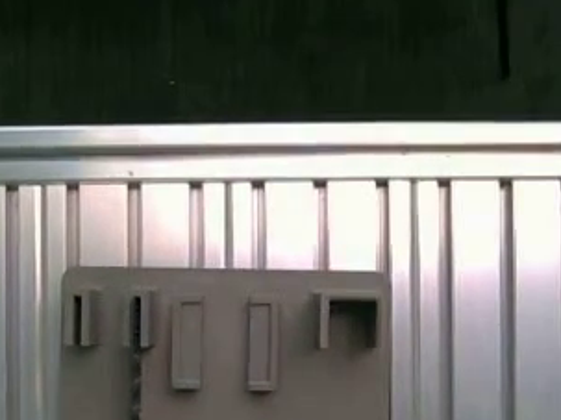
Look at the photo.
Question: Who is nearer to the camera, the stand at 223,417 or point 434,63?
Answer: stand at 223,417

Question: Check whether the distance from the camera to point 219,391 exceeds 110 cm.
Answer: No.

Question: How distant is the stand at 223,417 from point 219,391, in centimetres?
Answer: 1.6

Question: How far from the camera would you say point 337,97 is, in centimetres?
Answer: 132.5

